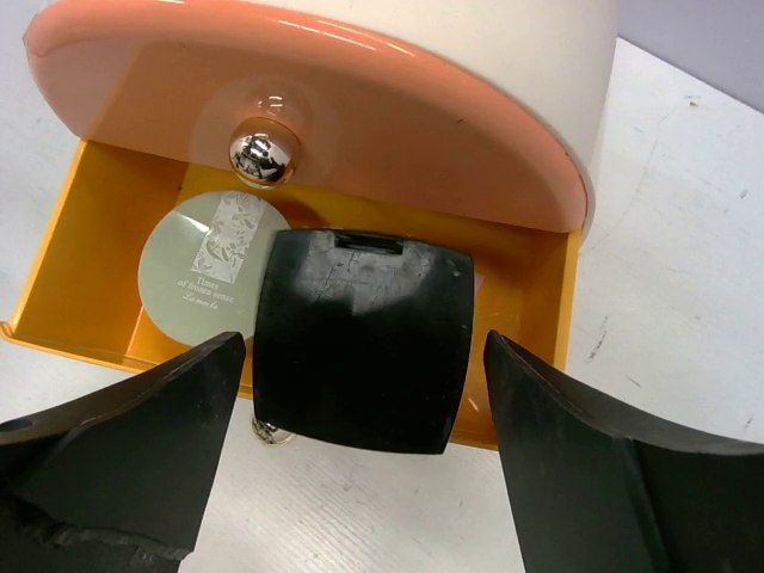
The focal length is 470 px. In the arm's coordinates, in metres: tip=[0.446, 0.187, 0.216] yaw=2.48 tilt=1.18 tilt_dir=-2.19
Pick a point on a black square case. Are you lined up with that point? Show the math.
Black square case: pixel (362, 340)
Going straight down, the gripper lands at: (362, 345)
Error right in the image ≈ 0.001 m
Error up in the image ≈ 0.001 m
Image right, in the arm's axes = (cos(yaw), sin(yaw)) = (cos(2.48), sin(2.48)) = (-0.789, 0.614)
Image up, in the arm's axes = (-sin(yaw), cos(yaw)) = (-0.614, -0.789)
Move = error right × image right + error up × image up = 0.001 × (-0.789, 0.614) + 0.001 × (-0.614, -0.789) = (-0.001, 0.000) m
Target = tip + move = (0.446, 0.187) + (-0.001, 0.000) = (0.445, 0.187) m
Length of the move = √((-0.001)² + 0.000²) = 0.001 m
Lined up (within 0.02 m)? 0.001 < 0.02, so yes
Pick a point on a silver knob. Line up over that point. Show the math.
Silver knob: pixel (260, 153)
Going straight down, the gripper lands at: (362, 345)
Error right in the image ≈ -0.031 m
Error up in the image ≈ 0.058 m
Image right, in the arm's axes = (cos(yaw), sin(yaw)) = (cos(2.48), sin(2.48)) = (-0.789, 0.614)
Image up, in the arm's axes = (-sin(yaw), cos(yaw)) = (-0.614, -0.789)
Move = error right × image right + error up × image up = -0.031 × (-0.789, 0.614) + 0.058 × (-0.614, -0.789) = (-0.011, -0.065) m
Target = tip + move = (0.446, 0.187) + (-0.011, -0.065) = (0.435, 0.122) m
Length of the move = √((-0.011)² + (-0.065)²) = 0.066 m
Lined up to begin with (within 0.02 m)? 0.066 ≥ 0.02, so no
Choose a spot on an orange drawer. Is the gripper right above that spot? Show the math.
Orange drawer: pixel (358, 108)
Going straight down, the gripper lands at: (362, 345)
Error right in the image ≈ 0.003 m
Error up in the image ≈ 0.060 m
Image right, in the arm's axes = (cos(yaw), sin(yaw)) = (cos(2.48), sin(2.48)) = (-0.789, 0.614)
Image up, in the arm's axes = (-sin(yaw), cos(yaw)) = (-0.614, -0.789)
Move = error right × image right + error up × image up = 0.003 × (-0.789, 0.614) + 0.060 × (-0.614, -0.789) = (-0.039, -0.045) m
Target = tip + move = (0.446, 0.187) + (-0.039, -0.045) = (0.407, 0.142) m
Length of the move = √((-0.039)² + (-0.045)²) = 0.060 m
Lined up (within 0.02 m)? 0.060 ≥ 0.02, so no
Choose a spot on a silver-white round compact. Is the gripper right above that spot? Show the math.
Silver-white round compact: pixel (213, 269)
Going straight down, the gripper lands at: (362, 345)
Error right in the image ≈ -0.075 m
Error up in the image ≈ 0.044 m
Image right, in the arm's axes = (cos(yaw), sin(yaw)) = (cos(2.48), sin(2.48)) = (-0.789, 0.614)
Image up, in the arm's axes = (-sin(yaw), cos(yaw)) = (-0.614, -0.789)
Move = error right × image right + error up × image up = -0.075 × (-0.789, 0.614) + 0.044 × (-0.614, -0.789) = (0.032, -0.081) m
Target = tip + move = (0.446, 0.187) + (0.032, -0.081) = (0.478, 0.106) m
Length of the move = √(0.032² + (-0.081)²) = 0.087 m
Lined up (within 0.02 m)? 0.087 ≥ 0.02, so no
